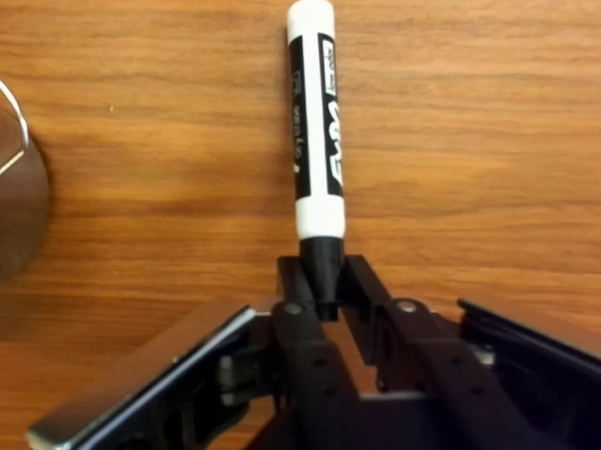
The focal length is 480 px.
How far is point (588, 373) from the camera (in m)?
0.10
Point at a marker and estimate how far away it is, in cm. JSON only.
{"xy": [315, 124], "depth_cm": 17.3}
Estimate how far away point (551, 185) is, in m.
0.21
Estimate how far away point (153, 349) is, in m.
0.11
